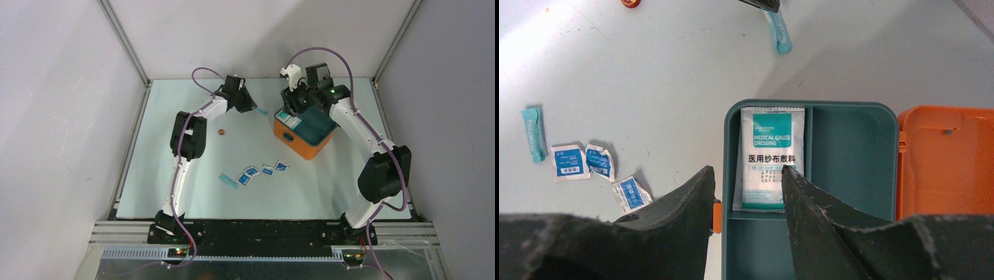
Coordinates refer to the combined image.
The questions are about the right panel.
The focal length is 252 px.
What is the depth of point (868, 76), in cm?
35.3
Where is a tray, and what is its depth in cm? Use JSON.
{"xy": [852, 151], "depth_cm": 24.6}
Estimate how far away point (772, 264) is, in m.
0.25
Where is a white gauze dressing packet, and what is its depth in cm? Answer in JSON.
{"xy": [772, 152], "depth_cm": 23.6}
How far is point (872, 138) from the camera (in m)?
0.25
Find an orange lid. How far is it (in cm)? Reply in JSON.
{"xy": [945, 160], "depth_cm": 28.3}
